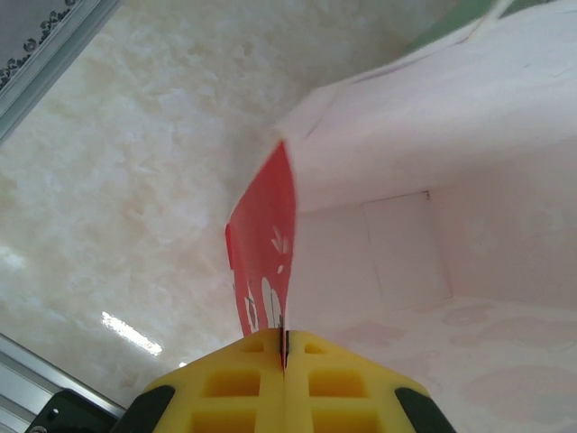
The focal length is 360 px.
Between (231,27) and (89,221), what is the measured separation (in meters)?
0.220

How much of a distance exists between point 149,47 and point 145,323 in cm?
25.0

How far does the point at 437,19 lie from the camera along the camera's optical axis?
0.368 metres

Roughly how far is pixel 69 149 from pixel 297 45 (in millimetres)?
230

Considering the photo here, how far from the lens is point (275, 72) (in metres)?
0.339

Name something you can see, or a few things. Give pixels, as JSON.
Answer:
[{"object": "gift bag", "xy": [266, 243]}]

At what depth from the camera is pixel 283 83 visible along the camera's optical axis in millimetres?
341

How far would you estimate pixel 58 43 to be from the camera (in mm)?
316

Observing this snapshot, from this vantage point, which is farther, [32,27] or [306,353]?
[32,27]

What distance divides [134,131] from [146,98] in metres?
0.031

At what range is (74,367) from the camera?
12.09 inches

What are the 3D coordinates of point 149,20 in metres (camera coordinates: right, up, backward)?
(-0.121, 0.181, -0.319)

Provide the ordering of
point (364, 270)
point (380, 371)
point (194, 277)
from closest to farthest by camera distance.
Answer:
point (380, 371) → point (364, 270) → point (194, 277)

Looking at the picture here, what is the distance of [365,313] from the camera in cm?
29.9

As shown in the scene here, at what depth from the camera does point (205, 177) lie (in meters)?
0.328

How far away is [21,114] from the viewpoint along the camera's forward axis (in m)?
0.303

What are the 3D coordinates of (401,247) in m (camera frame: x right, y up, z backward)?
(0.102, -0.024, -0.303)

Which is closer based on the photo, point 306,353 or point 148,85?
point 306,353
